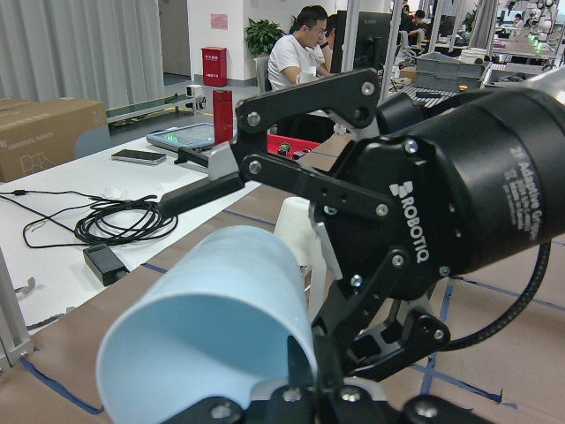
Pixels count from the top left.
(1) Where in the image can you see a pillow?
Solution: No pillow in view
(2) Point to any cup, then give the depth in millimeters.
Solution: (213, 328), 197 millimeters
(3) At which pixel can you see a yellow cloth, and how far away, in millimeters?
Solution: Not in frame
